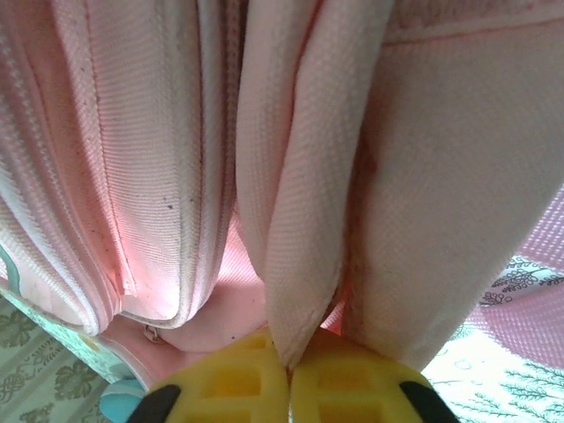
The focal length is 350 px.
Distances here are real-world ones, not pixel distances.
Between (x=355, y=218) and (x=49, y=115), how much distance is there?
0.09 meters

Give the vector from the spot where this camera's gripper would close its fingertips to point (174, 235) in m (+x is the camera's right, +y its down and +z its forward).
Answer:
(-0.036, -0.028, 0.015)

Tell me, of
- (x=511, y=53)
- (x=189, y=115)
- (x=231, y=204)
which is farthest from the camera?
(x=231, y=204)

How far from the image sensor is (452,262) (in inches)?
2.98

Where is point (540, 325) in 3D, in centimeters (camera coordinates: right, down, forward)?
(8.5, 3.8, 11.3)

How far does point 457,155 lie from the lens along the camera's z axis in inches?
2.65

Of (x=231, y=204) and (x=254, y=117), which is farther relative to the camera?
(x=231, y=204)

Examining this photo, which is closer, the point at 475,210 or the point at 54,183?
the point at 475,210

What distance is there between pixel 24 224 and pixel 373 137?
104 millimetres

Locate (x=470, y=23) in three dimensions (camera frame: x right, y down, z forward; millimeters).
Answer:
(33, -33, 60)

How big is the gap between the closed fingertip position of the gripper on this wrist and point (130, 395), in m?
0.39

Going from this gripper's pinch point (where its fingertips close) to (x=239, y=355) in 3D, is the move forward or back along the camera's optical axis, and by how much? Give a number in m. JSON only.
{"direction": "back", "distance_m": 0.019}

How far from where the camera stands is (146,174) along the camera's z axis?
3.85 inches

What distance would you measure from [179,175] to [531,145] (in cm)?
8.2

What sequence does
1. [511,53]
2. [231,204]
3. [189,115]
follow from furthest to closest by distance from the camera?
[231,204]
[189,115]
[511,53]

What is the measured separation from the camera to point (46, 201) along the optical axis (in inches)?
3.97

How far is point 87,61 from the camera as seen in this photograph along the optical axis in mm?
84

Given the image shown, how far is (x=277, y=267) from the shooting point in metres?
0.07

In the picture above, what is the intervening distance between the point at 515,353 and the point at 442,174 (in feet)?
0.32

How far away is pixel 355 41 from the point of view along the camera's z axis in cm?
5.5

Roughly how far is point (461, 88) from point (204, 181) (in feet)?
0.22

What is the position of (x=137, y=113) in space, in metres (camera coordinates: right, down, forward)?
(-0.038, -0.025, 0.088)

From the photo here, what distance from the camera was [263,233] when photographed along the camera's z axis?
85mm

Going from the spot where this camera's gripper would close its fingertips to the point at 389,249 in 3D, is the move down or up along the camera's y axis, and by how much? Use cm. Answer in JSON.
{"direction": "up", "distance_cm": 2.7}

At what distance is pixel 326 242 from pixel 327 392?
27 mm

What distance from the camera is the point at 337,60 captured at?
0.185 ft

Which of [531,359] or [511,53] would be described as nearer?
[511,53]
